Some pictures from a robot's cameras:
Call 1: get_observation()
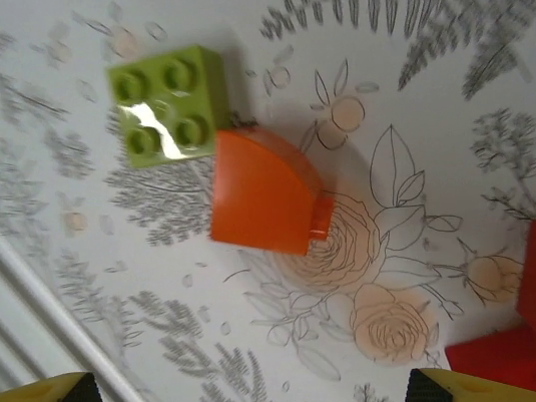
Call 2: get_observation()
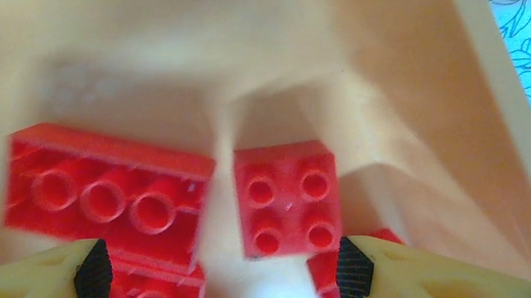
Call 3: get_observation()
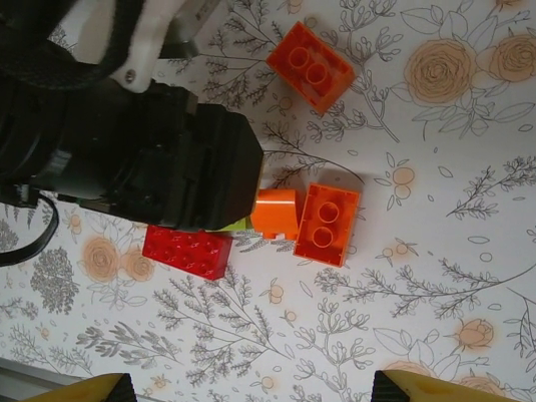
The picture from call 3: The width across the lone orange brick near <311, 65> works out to 32 mm.
